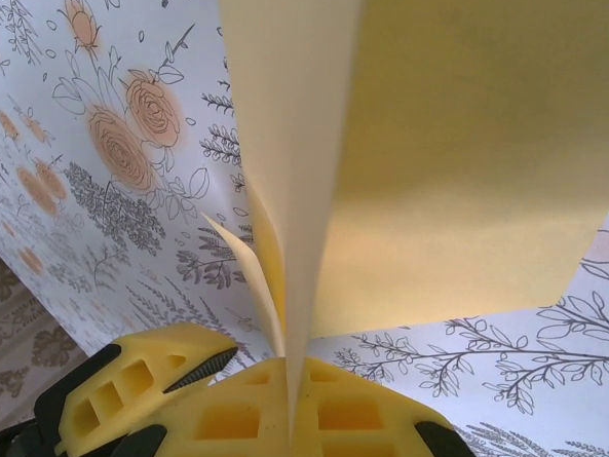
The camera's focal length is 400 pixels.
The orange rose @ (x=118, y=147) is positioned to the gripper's left.
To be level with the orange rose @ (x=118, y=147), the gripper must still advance 10.6 cm.
